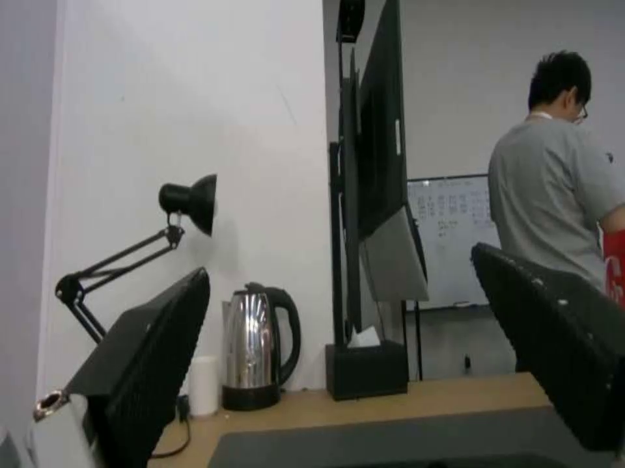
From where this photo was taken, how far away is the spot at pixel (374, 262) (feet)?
7.1

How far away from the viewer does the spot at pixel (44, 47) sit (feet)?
3.1

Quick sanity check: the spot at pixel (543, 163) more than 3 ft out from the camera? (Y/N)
Y

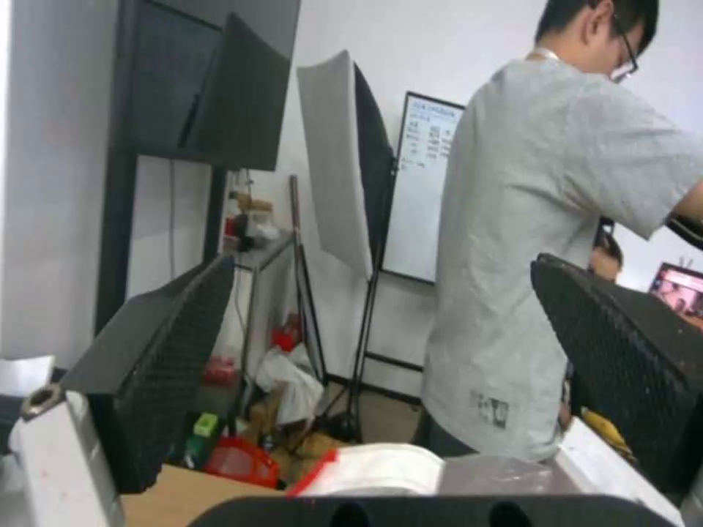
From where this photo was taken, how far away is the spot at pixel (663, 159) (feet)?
1.9

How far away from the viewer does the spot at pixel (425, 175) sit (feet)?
7.6

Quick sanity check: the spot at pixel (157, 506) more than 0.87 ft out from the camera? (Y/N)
Y

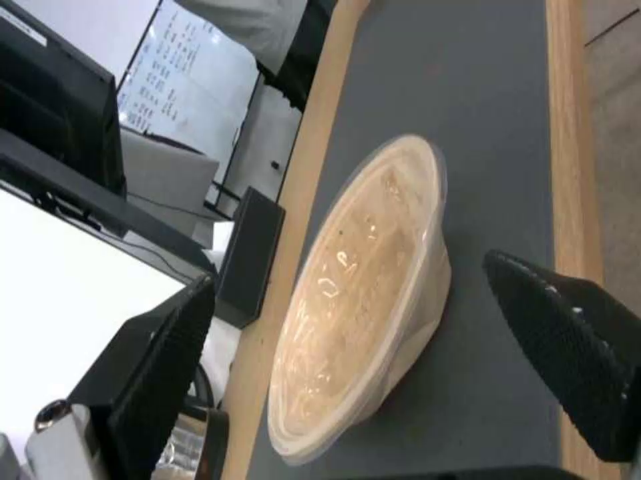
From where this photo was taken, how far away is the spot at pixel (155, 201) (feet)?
5.7

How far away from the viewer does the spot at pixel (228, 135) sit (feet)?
8.9

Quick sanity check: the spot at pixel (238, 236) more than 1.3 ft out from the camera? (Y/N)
Y

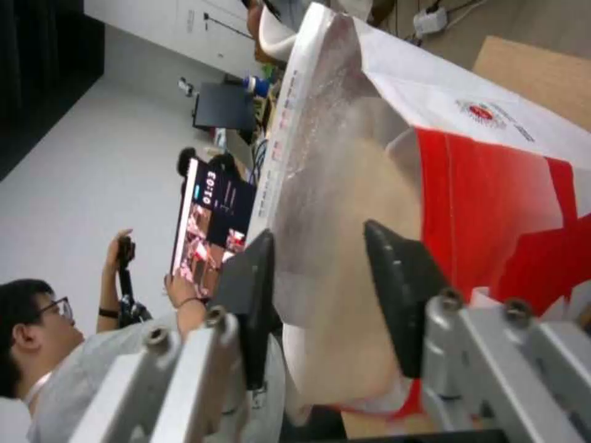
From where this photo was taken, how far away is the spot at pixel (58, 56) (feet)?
14.9

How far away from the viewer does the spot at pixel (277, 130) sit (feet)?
1.3

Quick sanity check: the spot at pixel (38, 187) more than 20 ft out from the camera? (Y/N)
N

